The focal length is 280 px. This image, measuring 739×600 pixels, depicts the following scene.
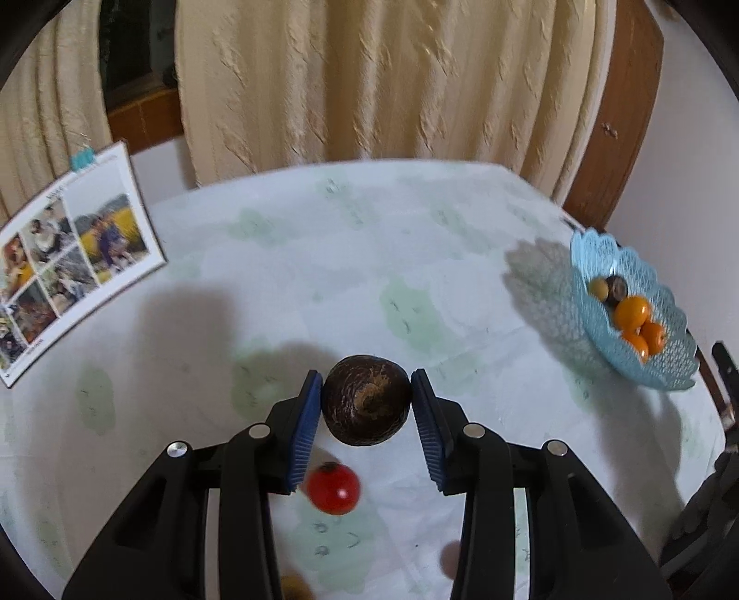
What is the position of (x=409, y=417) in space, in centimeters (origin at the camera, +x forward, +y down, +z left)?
(16.9, 7.2, -2.7)

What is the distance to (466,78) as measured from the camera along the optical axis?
1.766 ft

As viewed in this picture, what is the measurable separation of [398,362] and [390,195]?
0.776ft

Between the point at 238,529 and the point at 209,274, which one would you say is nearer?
the point at 238,529

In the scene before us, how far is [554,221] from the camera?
1.204 feet

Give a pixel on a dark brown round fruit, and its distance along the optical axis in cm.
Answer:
[366,406], 11.2 cm

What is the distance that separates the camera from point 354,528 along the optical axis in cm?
12.2

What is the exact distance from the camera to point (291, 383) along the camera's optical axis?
0.18 meters

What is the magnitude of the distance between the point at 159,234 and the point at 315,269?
210 millimetres

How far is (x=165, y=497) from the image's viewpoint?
0.146ft

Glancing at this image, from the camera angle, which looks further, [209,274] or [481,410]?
[209,274]

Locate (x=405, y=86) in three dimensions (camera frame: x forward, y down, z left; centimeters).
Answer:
(49.2, -48.6, -8.8)

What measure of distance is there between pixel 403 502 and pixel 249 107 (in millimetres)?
619

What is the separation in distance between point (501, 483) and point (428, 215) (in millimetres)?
311

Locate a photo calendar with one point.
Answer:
[69,259]

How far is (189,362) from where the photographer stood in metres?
0.18

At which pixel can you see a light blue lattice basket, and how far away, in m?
[586,259], 0.260 m

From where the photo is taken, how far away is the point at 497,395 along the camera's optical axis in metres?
0.18

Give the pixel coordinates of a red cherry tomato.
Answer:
[333, 488]

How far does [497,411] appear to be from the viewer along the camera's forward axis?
0.565 ft

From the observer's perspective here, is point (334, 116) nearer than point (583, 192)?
Yes
